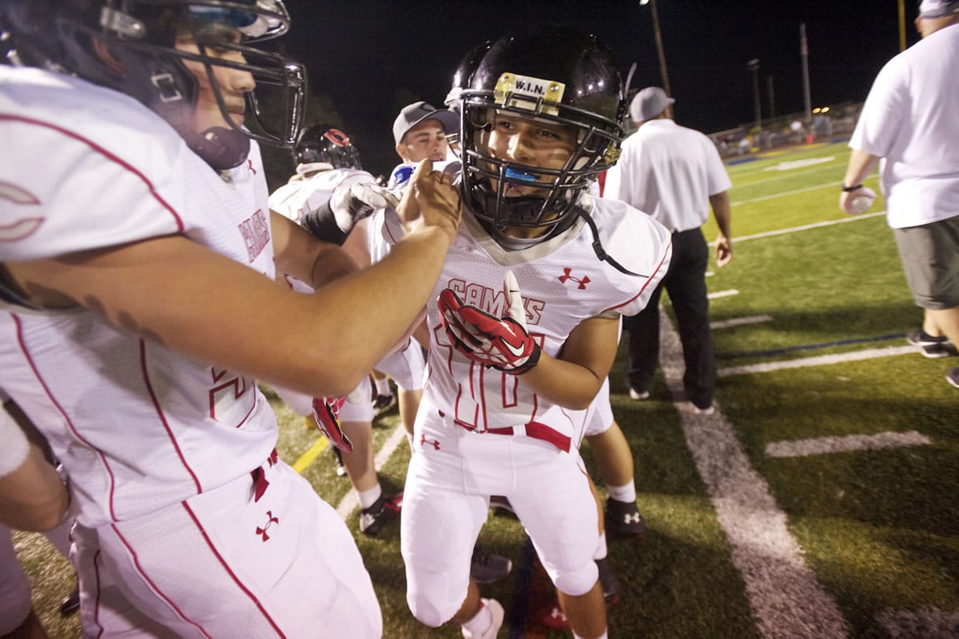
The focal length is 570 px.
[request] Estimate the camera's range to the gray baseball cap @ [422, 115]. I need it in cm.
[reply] 202.0
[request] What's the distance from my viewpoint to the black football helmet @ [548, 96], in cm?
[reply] 88.0
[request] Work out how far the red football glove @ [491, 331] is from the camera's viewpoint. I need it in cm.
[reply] 80.7
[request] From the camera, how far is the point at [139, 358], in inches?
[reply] 24.3
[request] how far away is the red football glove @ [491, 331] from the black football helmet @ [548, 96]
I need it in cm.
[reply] 38.1
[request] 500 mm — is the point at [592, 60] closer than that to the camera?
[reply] no
